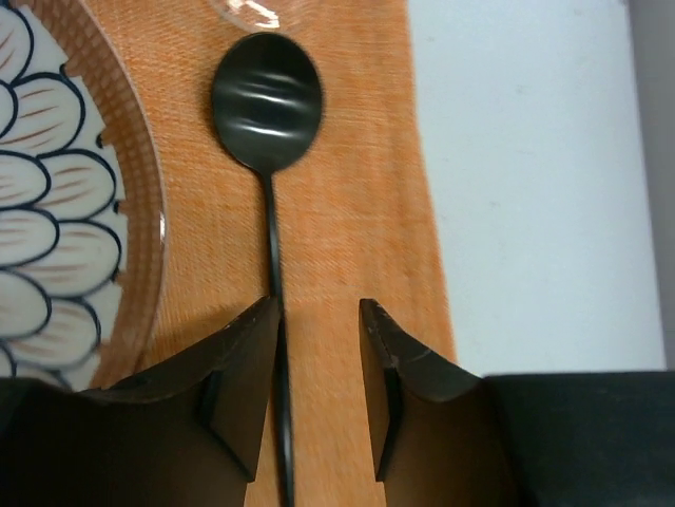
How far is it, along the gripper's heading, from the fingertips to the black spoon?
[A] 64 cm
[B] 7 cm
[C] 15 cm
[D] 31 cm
B
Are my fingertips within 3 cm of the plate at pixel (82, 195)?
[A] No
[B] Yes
A
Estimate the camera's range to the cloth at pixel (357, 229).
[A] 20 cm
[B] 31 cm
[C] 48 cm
A
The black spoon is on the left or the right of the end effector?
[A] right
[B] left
B
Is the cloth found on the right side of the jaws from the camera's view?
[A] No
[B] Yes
B
